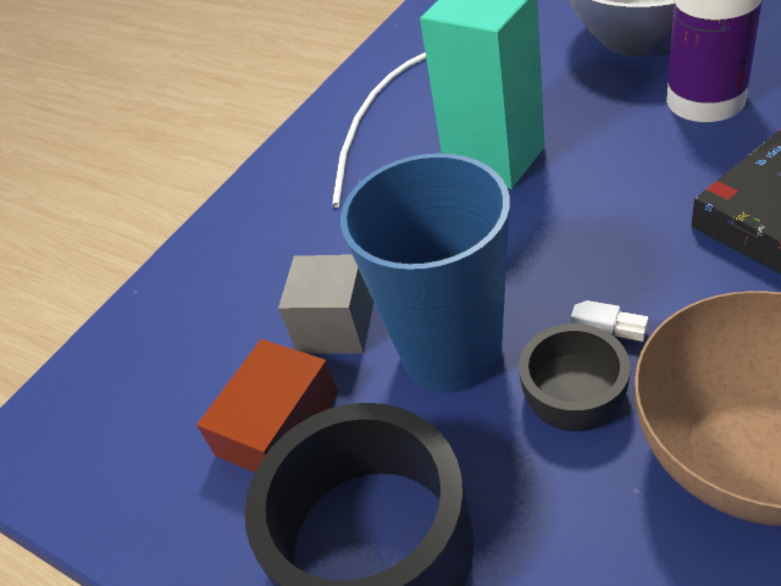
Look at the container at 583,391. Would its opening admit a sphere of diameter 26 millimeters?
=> yes
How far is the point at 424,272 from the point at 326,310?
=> 102 millimeters
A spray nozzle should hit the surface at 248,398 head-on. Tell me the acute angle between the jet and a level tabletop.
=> 90°
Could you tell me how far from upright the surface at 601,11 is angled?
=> 13°
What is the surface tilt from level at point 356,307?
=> 90°
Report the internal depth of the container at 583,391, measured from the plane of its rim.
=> 18 millimeters
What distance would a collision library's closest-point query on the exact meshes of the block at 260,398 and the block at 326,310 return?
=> 15 millimeters
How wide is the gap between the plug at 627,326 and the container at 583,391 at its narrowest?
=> 10 millimeters
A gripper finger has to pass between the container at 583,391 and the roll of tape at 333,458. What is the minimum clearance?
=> 54 millimeters
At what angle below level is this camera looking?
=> 46°
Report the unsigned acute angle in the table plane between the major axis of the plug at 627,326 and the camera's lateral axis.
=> 22°
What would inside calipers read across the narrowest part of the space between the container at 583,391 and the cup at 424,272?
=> 14 millimeters
